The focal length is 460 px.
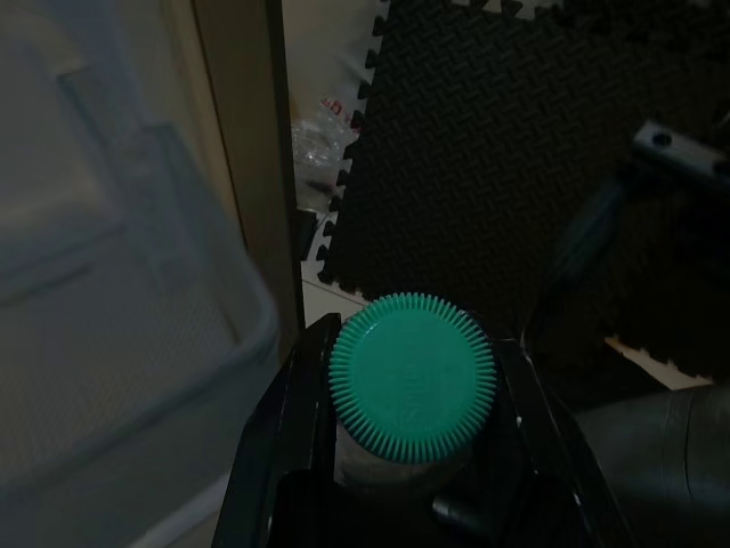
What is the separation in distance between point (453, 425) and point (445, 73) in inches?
31.21

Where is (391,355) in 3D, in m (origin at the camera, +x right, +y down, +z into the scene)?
(0.004, 0.014, 0.080)

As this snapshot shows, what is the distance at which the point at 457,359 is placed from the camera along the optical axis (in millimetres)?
80

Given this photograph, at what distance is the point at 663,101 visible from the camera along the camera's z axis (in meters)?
0.674

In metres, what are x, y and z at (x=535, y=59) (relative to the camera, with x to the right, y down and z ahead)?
(0.266, -0.346, 0.723)

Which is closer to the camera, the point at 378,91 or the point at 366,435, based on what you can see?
the point at 366,435

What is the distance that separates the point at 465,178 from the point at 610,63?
27.6 cm

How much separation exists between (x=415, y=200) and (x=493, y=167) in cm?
14.7

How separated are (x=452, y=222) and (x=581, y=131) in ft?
0.830

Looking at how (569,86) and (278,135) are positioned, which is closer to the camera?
(278,135)

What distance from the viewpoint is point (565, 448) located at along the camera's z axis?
71 mm

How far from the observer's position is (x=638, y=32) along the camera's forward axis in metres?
0.671

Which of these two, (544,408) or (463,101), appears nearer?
(544,408)

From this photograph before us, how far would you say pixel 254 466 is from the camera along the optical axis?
6.9 cm

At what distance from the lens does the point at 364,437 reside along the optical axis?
0.250 feet

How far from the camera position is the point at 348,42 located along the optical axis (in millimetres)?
880

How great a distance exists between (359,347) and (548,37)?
792 mm

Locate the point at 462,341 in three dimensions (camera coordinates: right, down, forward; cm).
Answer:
(1.7, 1.2, 8.1)

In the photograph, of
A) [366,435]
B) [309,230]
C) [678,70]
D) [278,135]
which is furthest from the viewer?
[309,230]

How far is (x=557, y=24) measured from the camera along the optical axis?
700mm

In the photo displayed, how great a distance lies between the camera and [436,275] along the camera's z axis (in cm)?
85.6

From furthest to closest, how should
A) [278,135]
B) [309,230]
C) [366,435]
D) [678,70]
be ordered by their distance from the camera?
[309,230] > [678,70] > [278,135] > [366,435]

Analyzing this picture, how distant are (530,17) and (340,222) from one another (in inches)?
18.38
